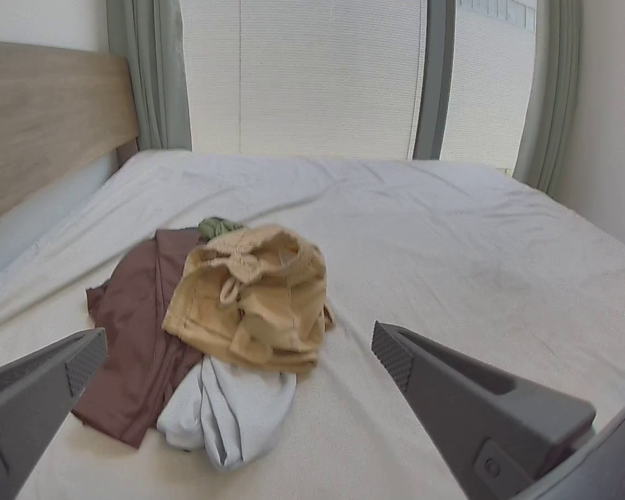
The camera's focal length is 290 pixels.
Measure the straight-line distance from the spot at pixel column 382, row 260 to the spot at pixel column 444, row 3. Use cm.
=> 148.6 cm.
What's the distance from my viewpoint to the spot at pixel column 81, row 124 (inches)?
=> 25.8 in.
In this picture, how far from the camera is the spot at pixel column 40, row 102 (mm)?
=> 449 mm.
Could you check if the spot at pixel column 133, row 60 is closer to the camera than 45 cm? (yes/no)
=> No.
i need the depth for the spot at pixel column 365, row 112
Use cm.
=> 151.6 cm.
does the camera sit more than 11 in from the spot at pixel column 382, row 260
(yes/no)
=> Yes.
